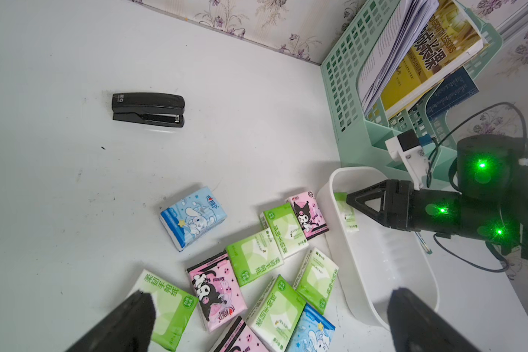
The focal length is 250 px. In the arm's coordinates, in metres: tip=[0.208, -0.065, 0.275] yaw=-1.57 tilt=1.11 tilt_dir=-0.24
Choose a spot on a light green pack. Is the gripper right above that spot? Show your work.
Light green pack: pixel (273, 316)
Going straight down, the gripper lands at: (179, 323)
Error right in the picture ≈ 0.116 m
Error up in the picture ≈ 0.009 m
Picture right, in the arm's axes = (cos(yaw), sin(yaw)) = (cos(-1.57), sin(-1.57)) = (0.001, -1.000)
Picture up, in the arm's axes = (-sin(yaw), cos(yaw)) = (1.000, 0.001)
Move = error right × picture right + error up × picture up = 0.116 × (0.001, -1.000) + 0.009 × (1.000, 0.001) = (0.009, -0.116) m
Goal = tip + move = (0.208, -0.065) + (0.009, -0.116) = (0.217, -0.181) m
Length of the move = √(0.009² + (-0.116)²) = 0.116 m
Lined up (within 0.02 m)? 0.116 ≥ 0.02, so no
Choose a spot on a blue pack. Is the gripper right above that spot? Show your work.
Blue pack: pixel (196, 213)
Going straight down, the gripper lands at: (179, 323)
Error right in the picture ≈ 0.000 m
Error up in the picture ≈ 0.124 m
Picture right, in the arm's axes = (cos(yaw), sin(yaw)) = (cos(-1.57), sin(-1.57)) = (0.001, -1.000)
Picture up, in the arm's axes = (-sin(yaw), cos(yaw)) = (1.000, 0.001)
Move = error right × picture right + error up × picture up = 0.000 × (0.001, -1.000) + 0.124 × (1.000, 0.001) = (0.124, 0.000) m
Goal = tip + move = (0.208, -0.065) + (0.124, 0.000) = (0.332, -0.065) m
Length of the move = √(0.124² + 0.000²) = 0.124 m
Lined up (within 0.02 m)? 0.124 ≥ 0.02, so no
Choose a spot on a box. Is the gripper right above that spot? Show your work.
Box: pixel (253, 253)
Going straight down, the gripper lands at: (179, 323)
Error right in the picture ≈ 0.085 m
Error up in the picture ≈ 0.081 m
Picture right, in the arm's axes = (cos(yaw), sin(yaw)) = (cos(-1.57), sin(-1.57)) = (0.001, -1.000)
Picture up, in the arm's axes = (-sin(yaw), cos(yaw)) = (1.000, 0.001)
Move = error right × picture right + error up × picture up = 0.085 × (0.001, -1.000) + 0.081 × (1.000, 0.001) = (0.081, -0.085) m
Goal = tip + move = (0.208, -0.065) + (0.081, -0.085) = (0.289, -0.150) m
Length of the move = √(0.081² + (-0.085)²) = 0.117 m
Lined up (within 0.02 m)? 0.117 ≥ 0.02, so no
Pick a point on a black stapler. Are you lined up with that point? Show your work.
Black stapler: pixel (144, 108)
Going straight down, the gripper lands at: (179, 323)
Error right in the picture ≈ -0.103 m
Error up in the picture ≈ 0.260 m
Picture right, in the arm's axes = (cos(yaw), sin(yaw)) = (cos(-1.57), sin(-1.57)) = (0.001, -1.000)
Picture up, in the arm's axes = (-sin(yaw), cos(yaw)) = (1.000, 0.001)
Move = error right × picture right + error up × picture up = -0.103 × (0.001, -1.000) + 0.260 × (1.000, 0.001) = (0.260, 0.103) m
Goal = tip + move = (0.208, -0.065) + (0.260, 0.103) = (0.468, 0.038) m
Length of the move = √(0.260² + 0.103²) = 0.280 m
Lined up (within 0.02 m)? 0.280 ≥ 0.02, so no
